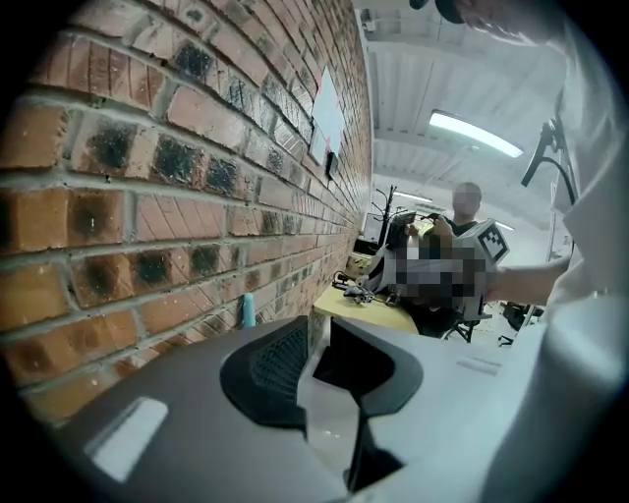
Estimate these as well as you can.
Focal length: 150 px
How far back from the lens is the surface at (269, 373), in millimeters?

Roughly 65 mm.

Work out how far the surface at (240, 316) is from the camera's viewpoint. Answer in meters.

Roughly 0.269 m from the viewpoint.

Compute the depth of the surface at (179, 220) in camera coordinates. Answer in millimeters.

Maybe 133 mm.

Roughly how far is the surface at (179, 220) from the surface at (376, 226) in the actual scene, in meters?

Approximately 3.435 m.

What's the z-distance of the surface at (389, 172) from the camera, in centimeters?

Looks like 332.0 cm.

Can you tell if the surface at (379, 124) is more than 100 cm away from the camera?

Yep.

